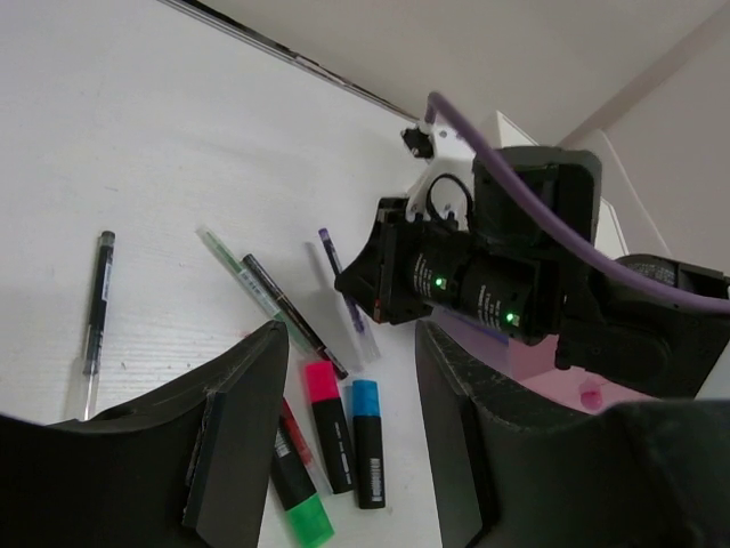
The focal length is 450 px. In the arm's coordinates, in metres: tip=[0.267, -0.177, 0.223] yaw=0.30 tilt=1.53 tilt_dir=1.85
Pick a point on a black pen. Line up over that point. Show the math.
Black pen: at (321, 348)
Spot straight below the gripper: (171, 463)
Gap right in the picture ≈ 0.101 m
Gap up in the picture ≈ 0.112 m
Picture right, in the arm's axes = (cos(yaw), sin(yaw)) = (cos(0.30), sin(0.30)) = (0.955, 0.296)
Picture up, in the arm's axes = (-sin(yaw), cos(yaw)) = (-0.296, 0.955)
Move = gap right × picture right + gap up × picture up = 0.101 × (0.955, 0.296) + 0.112 × (-0.296, 0.955) = (0.063, 0.137) m
Goal = tip + move = (0.267, -0.177) + (0.063, 0.137) = (0.330, -0.040) m
Length of the move = √(0.063² + 0.137²) = 0.151 m
Lined up before moving (within 0.02 m)? 0.151 ≥ 0.02, so no
